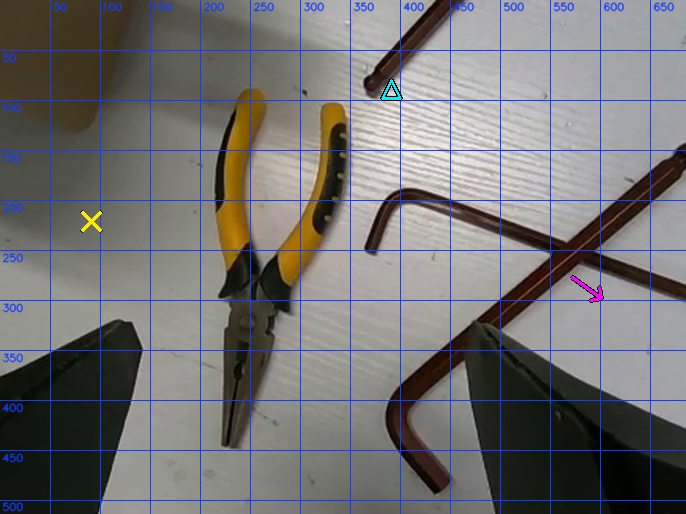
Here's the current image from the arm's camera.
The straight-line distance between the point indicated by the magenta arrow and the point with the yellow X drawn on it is 9.6 inches.
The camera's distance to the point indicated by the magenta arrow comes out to 10.6 inches.
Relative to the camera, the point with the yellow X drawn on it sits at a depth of 12.1 inches.
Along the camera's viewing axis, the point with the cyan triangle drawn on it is 11.3 inches out.
